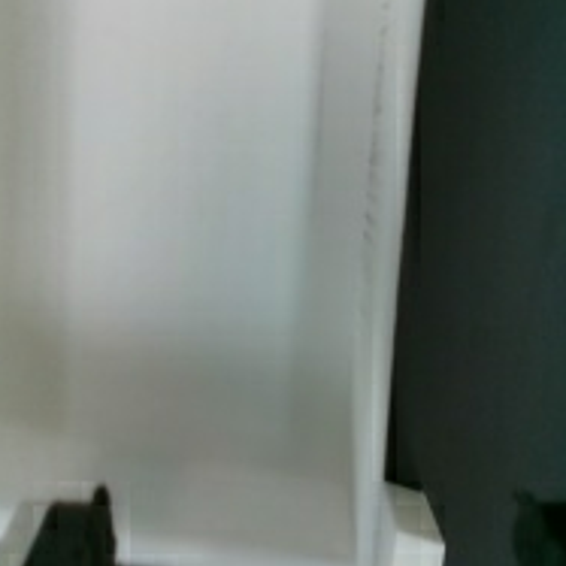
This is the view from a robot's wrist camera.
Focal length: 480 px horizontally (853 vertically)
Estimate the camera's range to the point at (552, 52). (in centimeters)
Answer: About 21.2 centimeters from the camera.
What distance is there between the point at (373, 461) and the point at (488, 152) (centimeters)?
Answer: approx 9.6 centimeters
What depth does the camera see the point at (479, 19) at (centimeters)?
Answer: Looks like 21.1 centimeters.
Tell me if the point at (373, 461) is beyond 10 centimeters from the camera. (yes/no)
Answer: yes
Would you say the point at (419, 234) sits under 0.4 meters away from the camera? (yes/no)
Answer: yes
